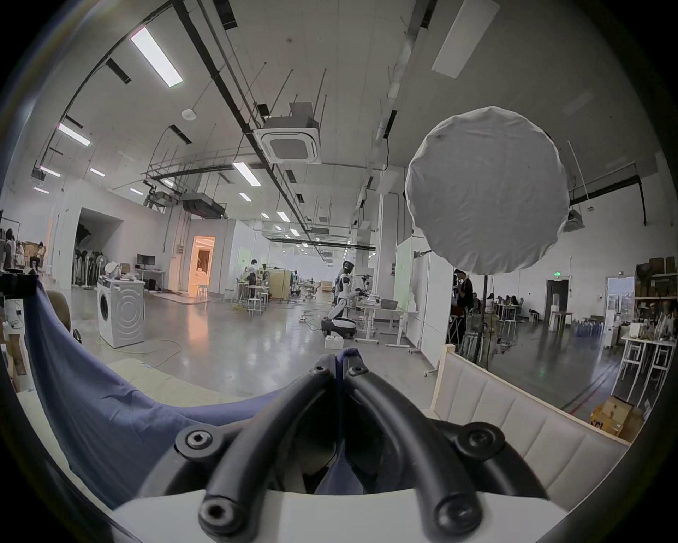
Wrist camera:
Tell me how far it is between the spot at pixel [468, 378] and the spot at pixel [465, 367]. Report lengths in centimeters.

Looks like 6 cm.

Guess how far the spot at pixel [200, 138] is from the lens. Report lengths in centimeters.

It's roughly 428 cm from the lens.

The spot at pixel [465, 367] — depth, in centimeters?

The camera is 71 cm from the spot at pixel [465, 367].

